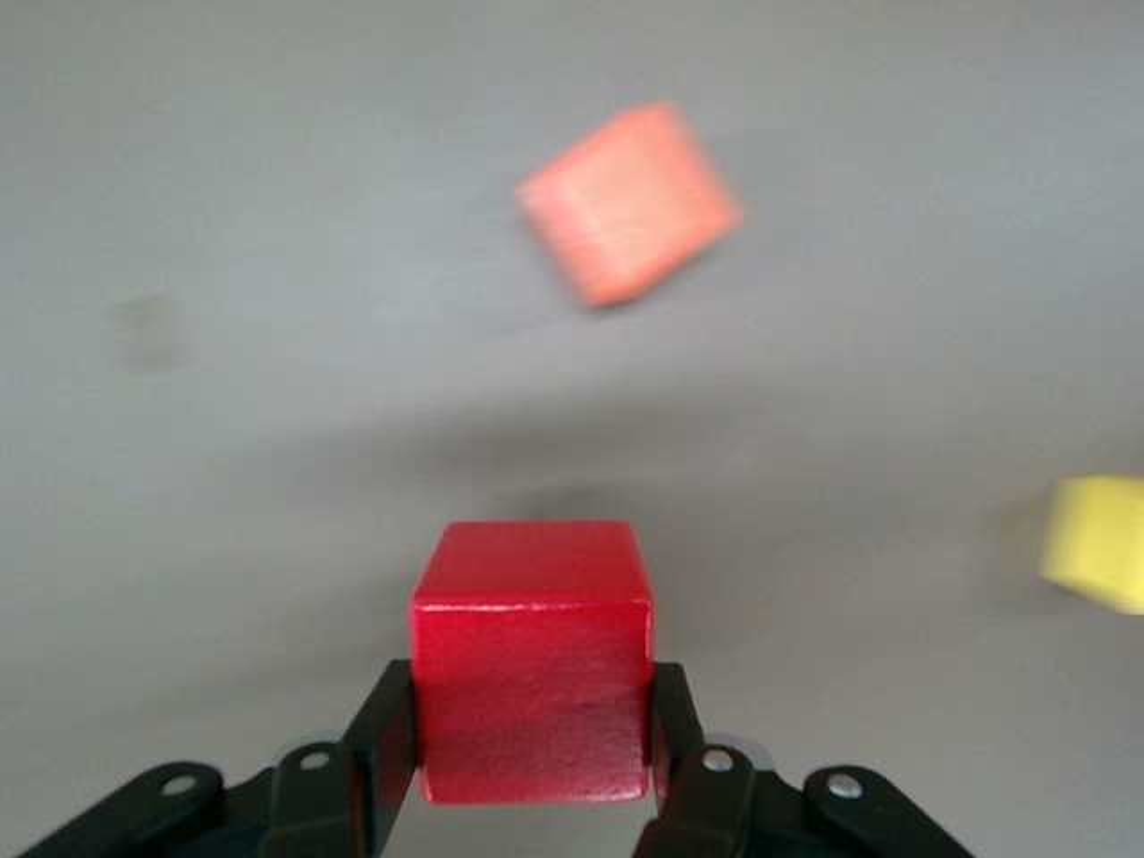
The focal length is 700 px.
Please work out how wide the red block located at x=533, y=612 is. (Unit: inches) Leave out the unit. 2.0
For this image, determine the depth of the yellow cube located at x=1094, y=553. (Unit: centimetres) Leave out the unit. 30.7
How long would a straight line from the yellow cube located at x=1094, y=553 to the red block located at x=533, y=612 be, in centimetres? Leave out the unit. 29.2
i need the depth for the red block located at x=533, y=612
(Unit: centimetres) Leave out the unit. 14.3
